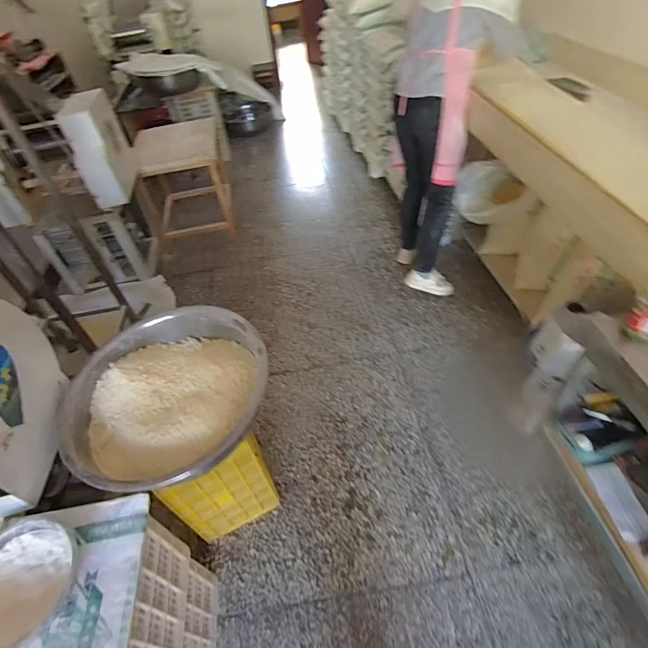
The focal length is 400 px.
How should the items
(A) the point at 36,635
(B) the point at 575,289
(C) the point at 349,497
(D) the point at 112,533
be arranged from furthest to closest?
(B) the point at 575,289, (C) the point at 349,497, (D) the point at 112,533, (A) the point at 36,635

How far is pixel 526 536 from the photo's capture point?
4.224 ft

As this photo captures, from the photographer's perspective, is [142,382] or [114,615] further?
[142,382]

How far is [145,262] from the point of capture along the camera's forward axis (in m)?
2.232

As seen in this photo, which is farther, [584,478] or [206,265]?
[206,265]

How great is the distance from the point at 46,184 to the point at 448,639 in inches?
79.82

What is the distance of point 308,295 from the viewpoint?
221.9 centimetres

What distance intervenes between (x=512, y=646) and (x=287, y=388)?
3.624 ft

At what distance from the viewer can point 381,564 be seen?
125.1 cm

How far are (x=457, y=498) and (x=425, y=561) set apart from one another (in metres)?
0.235

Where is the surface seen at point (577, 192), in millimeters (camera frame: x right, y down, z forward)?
(711, -371, 1139)

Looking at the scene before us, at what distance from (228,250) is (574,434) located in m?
2.110

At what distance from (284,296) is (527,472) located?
1388 millimetres

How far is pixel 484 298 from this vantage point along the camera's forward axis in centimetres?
208.9

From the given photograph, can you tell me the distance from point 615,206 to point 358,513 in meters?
1.179

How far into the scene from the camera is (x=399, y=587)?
120.2cm

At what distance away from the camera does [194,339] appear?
4.056 feet

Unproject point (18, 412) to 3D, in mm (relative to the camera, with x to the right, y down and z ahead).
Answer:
(-678, 196, 865)

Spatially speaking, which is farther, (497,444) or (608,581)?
(497,444)

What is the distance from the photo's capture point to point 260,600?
47.36 inches

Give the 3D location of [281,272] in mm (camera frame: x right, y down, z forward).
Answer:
(-262, -307, 2375)

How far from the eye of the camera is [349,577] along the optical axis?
1233 mm

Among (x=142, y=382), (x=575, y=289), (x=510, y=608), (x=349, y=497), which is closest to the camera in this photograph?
(x=142, y=382)
